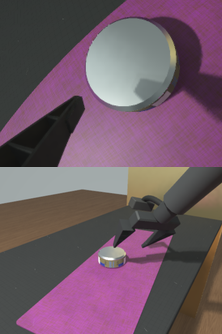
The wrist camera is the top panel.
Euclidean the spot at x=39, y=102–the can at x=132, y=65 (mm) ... 153
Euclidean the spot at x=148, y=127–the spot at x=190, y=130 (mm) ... 39
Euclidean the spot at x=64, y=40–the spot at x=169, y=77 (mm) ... 159
